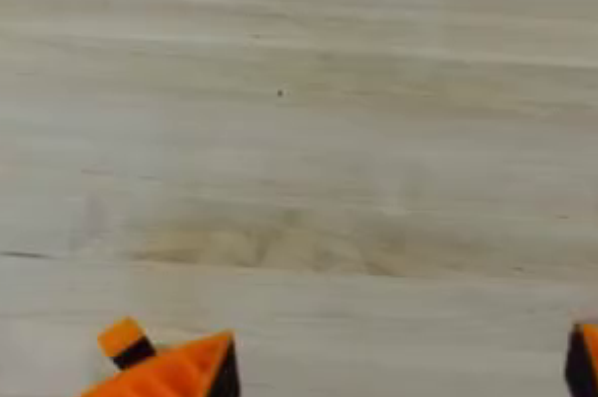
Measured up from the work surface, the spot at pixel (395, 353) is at 0.0cm.
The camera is 41.7cm above the work surface.
